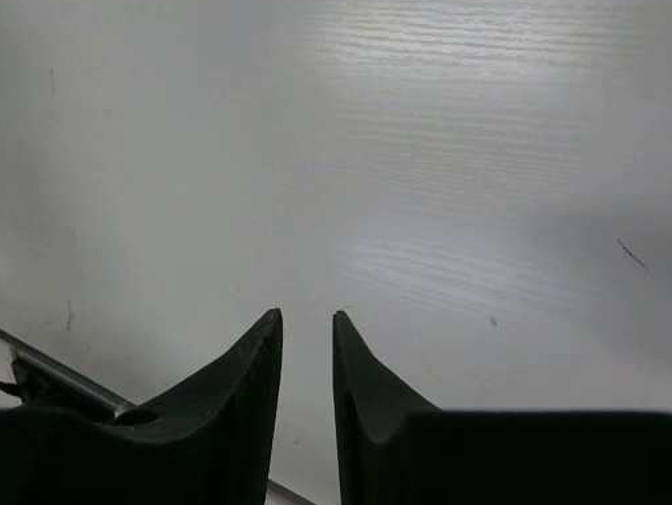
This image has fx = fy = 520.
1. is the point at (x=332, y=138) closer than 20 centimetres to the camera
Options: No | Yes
No
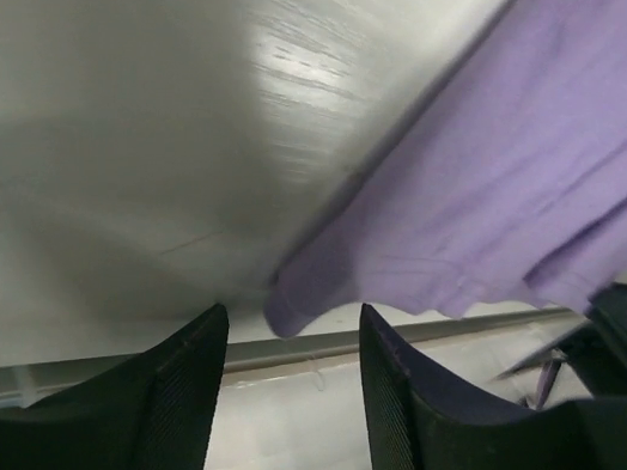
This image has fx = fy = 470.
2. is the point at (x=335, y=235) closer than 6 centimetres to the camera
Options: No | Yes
No
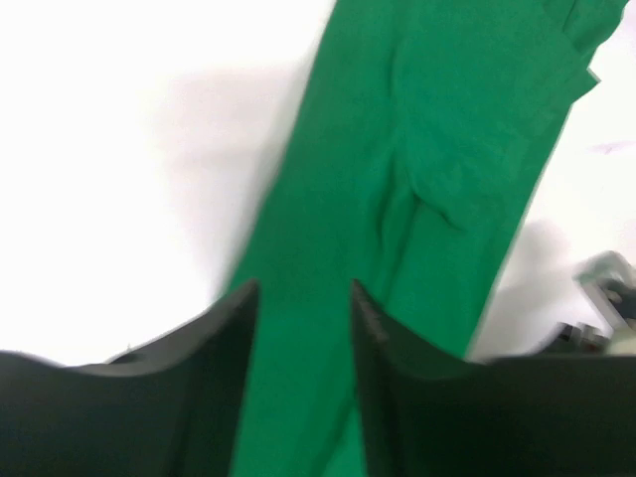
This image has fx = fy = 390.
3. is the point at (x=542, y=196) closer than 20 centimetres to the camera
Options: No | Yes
No
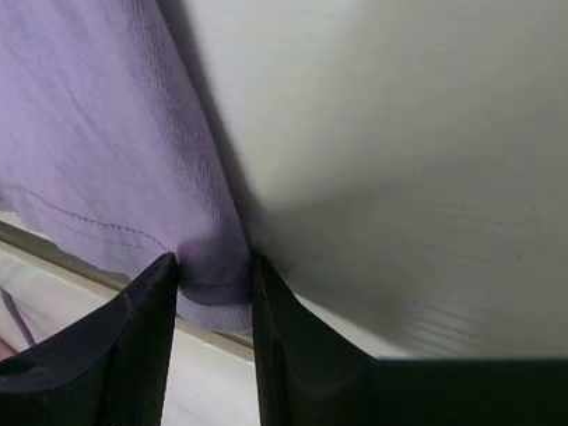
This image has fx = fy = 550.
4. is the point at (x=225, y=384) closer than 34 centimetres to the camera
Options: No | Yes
Yes
